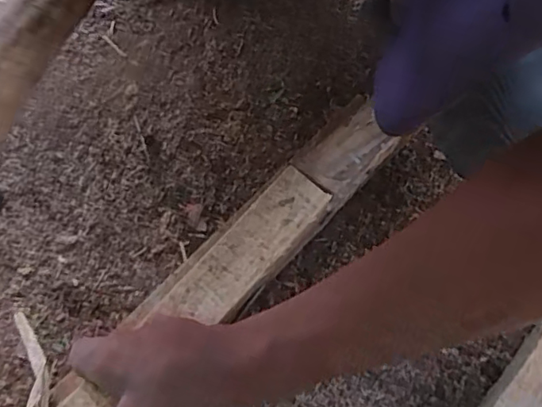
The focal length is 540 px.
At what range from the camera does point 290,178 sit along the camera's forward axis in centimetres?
38.6

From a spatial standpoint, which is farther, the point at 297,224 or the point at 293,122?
the point at 293,122

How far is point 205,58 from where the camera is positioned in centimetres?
54.5

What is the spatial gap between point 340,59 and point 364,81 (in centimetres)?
3.5

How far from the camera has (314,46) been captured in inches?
21.53

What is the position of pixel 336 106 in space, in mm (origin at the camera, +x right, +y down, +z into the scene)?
(63, -94, 518)

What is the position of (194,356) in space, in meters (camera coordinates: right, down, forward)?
(-0.042, 0.083, 0.299)

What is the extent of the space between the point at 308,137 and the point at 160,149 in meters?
0.138

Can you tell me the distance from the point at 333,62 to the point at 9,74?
1.368 feet

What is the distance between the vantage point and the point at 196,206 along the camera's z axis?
0.472 m

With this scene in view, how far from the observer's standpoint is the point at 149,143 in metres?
0.497

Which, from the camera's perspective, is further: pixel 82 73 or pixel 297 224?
pixel 82 73

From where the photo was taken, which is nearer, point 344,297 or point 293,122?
point 344,297

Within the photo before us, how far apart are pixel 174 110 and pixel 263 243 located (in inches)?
8.33

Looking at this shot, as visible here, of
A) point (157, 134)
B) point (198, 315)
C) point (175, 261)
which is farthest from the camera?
point (157, 134)

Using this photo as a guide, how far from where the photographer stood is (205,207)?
1.545 ft

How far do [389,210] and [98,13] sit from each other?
1.202 ft

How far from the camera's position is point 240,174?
0.488 m

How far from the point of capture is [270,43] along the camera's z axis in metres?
0.550

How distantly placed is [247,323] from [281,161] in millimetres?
221

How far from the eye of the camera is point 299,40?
551 mm

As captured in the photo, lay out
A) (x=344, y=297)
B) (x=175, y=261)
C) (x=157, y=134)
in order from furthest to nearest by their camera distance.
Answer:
(x=157, y=134)
(x=175, y=261)
(x=344, y=297)

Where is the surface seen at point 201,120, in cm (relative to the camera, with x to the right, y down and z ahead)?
(-6.7, -8.0, 51.2)
